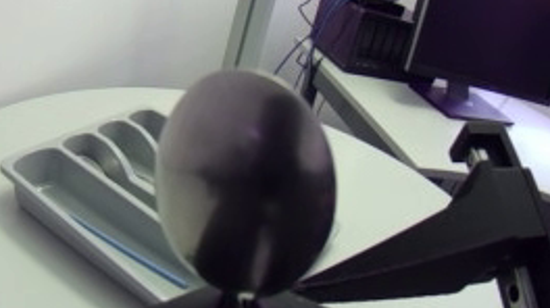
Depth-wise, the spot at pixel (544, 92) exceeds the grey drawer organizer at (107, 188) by 0.877 m.
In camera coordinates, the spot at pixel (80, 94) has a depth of 0.826 m.
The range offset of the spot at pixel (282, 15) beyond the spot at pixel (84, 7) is 0.793 m.
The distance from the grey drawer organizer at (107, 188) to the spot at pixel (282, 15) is 1.216 m.
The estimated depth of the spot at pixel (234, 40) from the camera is 0.967 m.
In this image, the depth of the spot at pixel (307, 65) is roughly 1.503 m.
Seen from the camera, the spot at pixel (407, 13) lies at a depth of 1.395 m.
